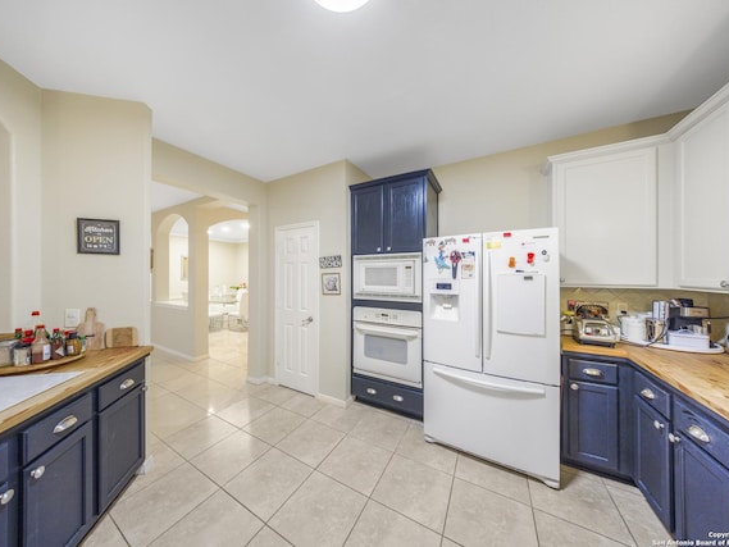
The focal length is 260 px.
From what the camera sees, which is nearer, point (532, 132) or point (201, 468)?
point (201, 468)

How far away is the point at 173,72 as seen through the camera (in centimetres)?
151

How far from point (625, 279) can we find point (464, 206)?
139 centimetres

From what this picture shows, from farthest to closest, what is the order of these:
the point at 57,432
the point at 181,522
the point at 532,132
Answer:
the point at 532,132
the point at 181,522
the point at 57,432

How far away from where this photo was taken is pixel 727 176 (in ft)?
5.03

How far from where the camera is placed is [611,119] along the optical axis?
2.15 m

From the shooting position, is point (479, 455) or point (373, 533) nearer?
point (373, 533)

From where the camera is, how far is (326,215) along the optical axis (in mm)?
2822

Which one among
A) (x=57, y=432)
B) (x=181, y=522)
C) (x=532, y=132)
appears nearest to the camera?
(x=57, y=432)

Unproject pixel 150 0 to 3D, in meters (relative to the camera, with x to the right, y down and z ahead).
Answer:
(-0.98, -1.23, 1.10)

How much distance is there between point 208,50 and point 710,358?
3467mm

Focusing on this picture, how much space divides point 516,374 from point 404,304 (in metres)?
1.00

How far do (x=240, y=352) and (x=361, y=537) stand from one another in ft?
12.6

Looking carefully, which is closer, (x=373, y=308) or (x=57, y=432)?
(x=57, y=432)

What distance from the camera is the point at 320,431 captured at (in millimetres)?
2272

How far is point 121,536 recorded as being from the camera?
129 cm

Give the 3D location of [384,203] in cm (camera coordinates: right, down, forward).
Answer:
(18, -69, 254)

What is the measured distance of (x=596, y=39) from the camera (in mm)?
1408

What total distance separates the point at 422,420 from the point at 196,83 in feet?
10.7

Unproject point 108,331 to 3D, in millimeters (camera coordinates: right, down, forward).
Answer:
(-1762, 397, 1647)

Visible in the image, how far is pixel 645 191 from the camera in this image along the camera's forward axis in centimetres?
197

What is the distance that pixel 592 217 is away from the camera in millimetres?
2086

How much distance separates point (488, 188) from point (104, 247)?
10.7ft
